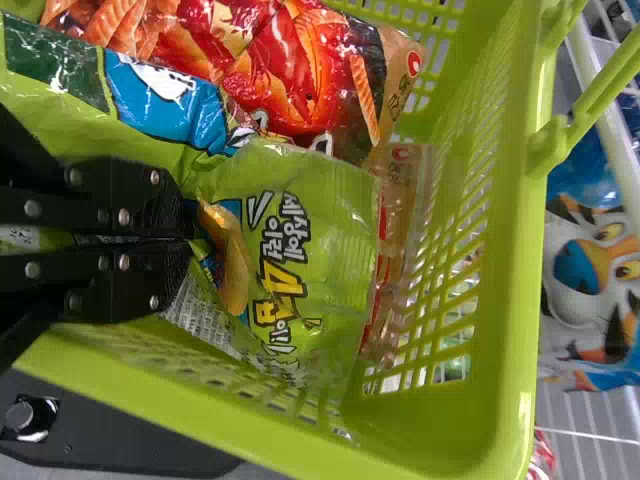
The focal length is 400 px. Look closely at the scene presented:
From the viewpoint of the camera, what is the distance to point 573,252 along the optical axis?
14.56 inches

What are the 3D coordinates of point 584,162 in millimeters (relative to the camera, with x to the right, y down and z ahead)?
(245, -71, 368)

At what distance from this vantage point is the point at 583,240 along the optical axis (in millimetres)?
366

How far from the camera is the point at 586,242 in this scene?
36.3 cm

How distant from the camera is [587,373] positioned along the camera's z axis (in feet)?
1.262

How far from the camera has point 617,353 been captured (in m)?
0.329

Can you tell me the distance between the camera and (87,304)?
0.112 m

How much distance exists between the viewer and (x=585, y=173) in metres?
0.368

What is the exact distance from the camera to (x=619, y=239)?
1.121ft

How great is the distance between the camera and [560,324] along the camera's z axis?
1.194ft
